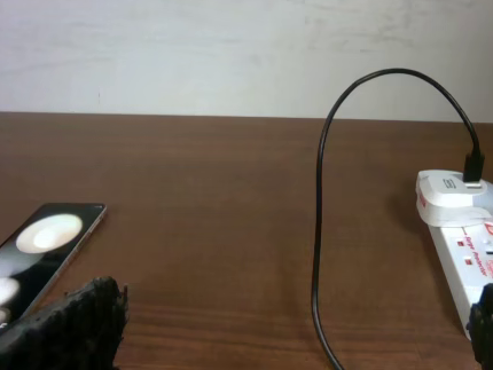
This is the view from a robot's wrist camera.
How far forward along the tool axis does the phone located at (0, 291) sit relative to the gripper's fingertips? Tell me briefly. I'd say 156 millimeters.
The phone located at (0, 291), relative to the gripper: left side or right side? Tell me briefly. I'm going with left.
